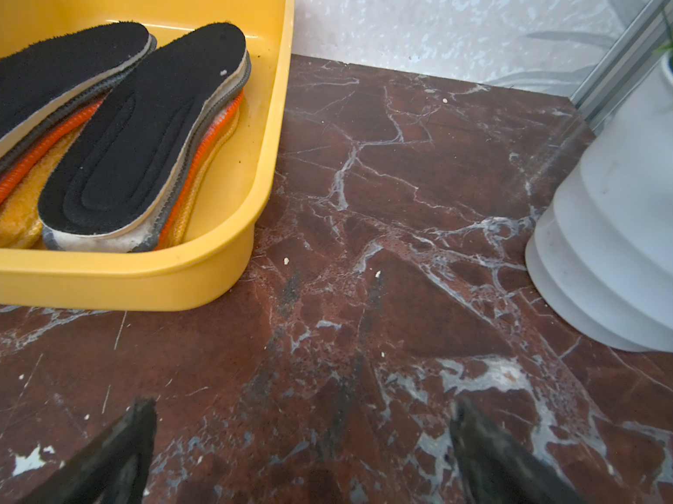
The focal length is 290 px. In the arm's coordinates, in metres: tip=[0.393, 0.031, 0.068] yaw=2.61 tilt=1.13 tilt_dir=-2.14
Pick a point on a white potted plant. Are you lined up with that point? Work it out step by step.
White potted plant: at (627, 249)
Where the gripper would land if it went straight down: (291, 437)
Error right in the picture ~ 0.155 m
Error up in the picture ~ 0.068 m
Picture right, in the arm's axes = (cos(yaw), sin(yaw)) = (cos(2.61), sin(2.61)) = (-0.862, 0.507)
Picture up, in the arm's axes = (-sin(yaw), cos(yaw)) = (-0.507, -0.862)
Move = error right * picture right + error up * picture up = 0.155 * (-0.862, 0.507) + 0.068 * (-0.507, -0.862) = (-0.168, 0.020) m
Target = tip + move = (0.393, 0.031) + (-0.168, 0.020) = (0.225, 0.051) m
Length of the move = sqrt((-0.168)**2 + 0.020**2) = 0.169 m
Lined up (within 0.02 m)? 0.169 >= 0.02, so no
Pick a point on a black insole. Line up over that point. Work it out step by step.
Black insole: at (108, 179)
Where the gripper would land if it went straight down: (291, 437)
Error right in the picture ~ -0.112 m
Error up in the picture ~ 0.112 m
Picture right, in the arm's axes = (cos(yaw), sin(yaw)) = (cos(2.61), sin(2.61)) = (-0.862, 0.507)
Picture up, in the arm's axes = (-sin(yaw), cos(yaw)) = (-0.507, -0.862)
Move = error right * picture right + error up * picture up = -0.112 * (-0.862, 0.507) + 0.112 * (-0.507, -0.862) = (0.040, -0.153) m
Target = tip + move = (0.393, 0.031) + (0.040, -0.153) = (0.433, -0.122) m
Length of the move = sqrt(0.040**2 + (-0.153)**2) = 0.158 m
Lined up before moving (within 0.02 m)? 0.158 >= 0.02, so no
